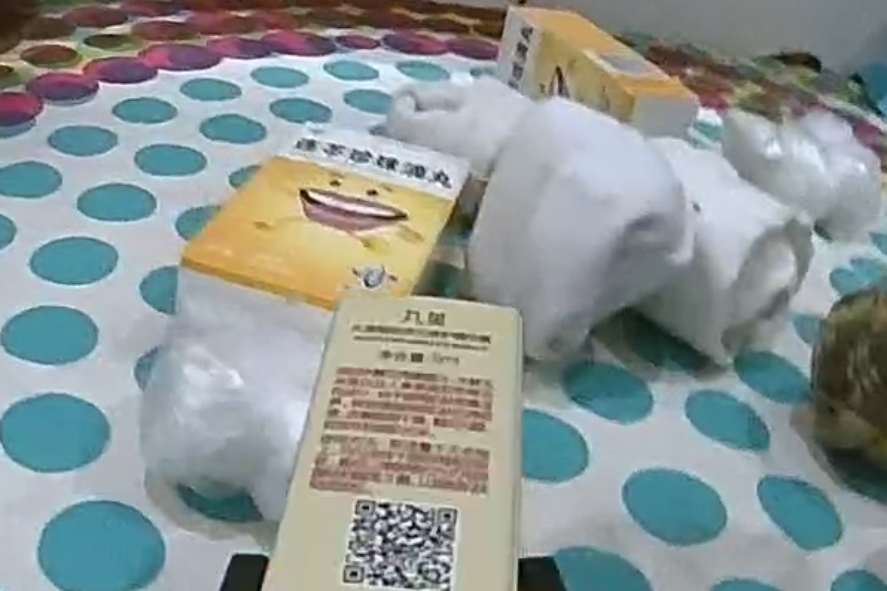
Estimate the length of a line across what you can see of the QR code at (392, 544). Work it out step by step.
True size ~ 1.3 cm
Opposite edges: (345, 540), (455, 550)
Apparent size = sqrt((455 - 345)**2 + (550 - 540)**2) = 110 px
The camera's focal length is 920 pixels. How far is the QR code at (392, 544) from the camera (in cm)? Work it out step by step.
Depth = focal length * true size / apparent size = 920 * 1.3 / 110 = 10.9 cm
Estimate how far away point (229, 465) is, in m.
0.164
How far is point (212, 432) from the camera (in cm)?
16.3
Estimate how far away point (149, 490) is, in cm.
17.9
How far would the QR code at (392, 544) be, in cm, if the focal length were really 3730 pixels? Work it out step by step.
Depth = focal length * true size / apparent size = 3730 * 1.3 / 110 = 44.1 cm
